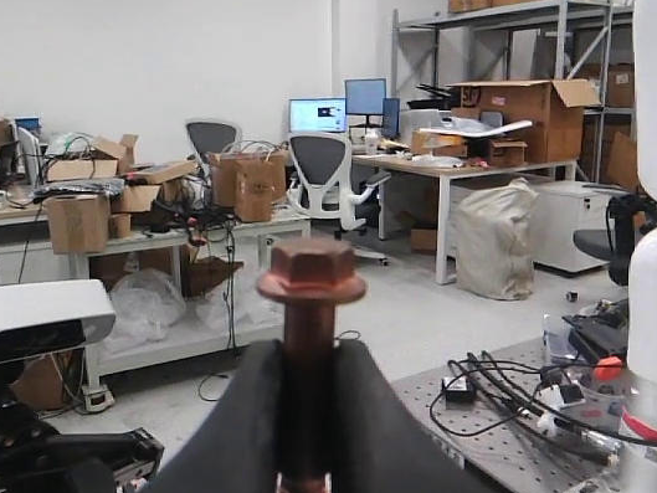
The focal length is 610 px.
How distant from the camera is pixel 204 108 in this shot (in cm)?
391.8

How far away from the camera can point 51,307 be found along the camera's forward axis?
0.213 metres

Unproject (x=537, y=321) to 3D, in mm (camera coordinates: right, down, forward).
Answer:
(961, 342, 2870)

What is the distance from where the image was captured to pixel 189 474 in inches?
2.88

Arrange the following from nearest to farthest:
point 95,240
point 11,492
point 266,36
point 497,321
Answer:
1. point 11,492
2. point 95,240
3. point 497,321
4. point 266,36

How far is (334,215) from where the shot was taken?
3487 mm

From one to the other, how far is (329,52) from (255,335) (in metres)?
2.614

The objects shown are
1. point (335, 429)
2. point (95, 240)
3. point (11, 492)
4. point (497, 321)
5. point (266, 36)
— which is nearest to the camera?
point (335, 429)

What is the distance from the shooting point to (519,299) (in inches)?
123.50

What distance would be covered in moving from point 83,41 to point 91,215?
183.5cm

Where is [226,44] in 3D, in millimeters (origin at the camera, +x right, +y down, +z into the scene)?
(-666, -1325, 3920)

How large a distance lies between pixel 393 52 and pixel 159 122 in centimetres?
194.8

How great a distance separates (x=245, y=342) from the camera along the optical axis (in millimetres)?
2478

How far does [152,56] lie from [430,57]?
230.4 cm

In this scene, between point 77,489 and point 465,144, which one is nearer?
point 77,489

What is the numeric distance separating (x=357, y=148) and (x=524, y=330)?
1.687 meters

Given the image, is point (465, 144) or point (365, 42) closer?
point (465, 144)

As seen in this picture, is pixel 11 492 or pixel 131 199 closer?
pixel 11 492

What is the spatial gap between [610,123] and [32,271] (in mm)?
3602

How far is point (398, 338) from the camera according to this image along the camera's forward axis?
2.735 m

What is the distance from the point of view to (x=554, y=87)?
3341mm

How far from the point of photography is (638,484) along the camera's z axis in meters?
0.644

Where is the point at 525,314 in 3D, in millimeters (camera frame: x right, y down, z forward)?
(932, 321, 2936)
